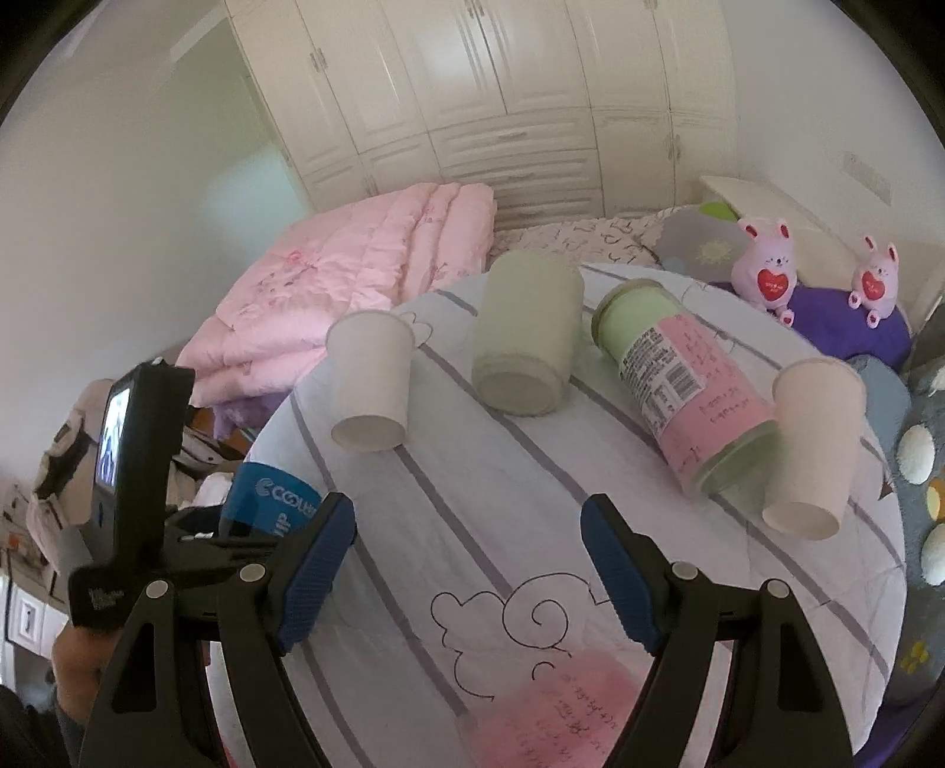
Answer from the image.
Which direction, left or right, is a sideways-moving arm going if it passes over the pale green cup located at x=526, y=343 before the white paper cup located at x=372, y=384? left
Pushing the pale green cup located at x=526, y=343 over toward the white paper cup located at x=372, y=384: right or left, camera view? left
